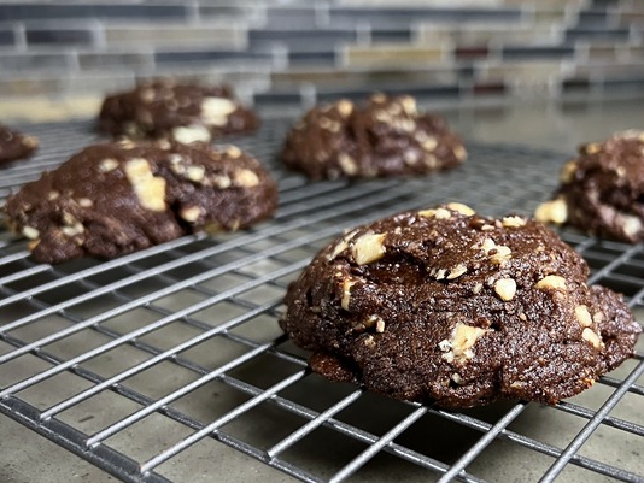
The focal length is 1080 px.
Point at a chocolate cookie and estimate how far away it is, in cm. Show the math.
Position in the image: (458, 310)
Opposite edges: (287, 298), (639, 329)
Size in the image = sqrt((639 - 287)^2 + (329 - 298)^2) = 353 px
Actual size ≈ 8.8 cm
Depth = focal length * actual size / size in the image = 1080 * 8.8 / 353 = 26.9 cm
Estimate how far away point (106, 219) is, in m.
0.33
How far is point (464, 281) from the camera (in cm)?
26.9
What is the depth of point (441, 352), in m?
0.26
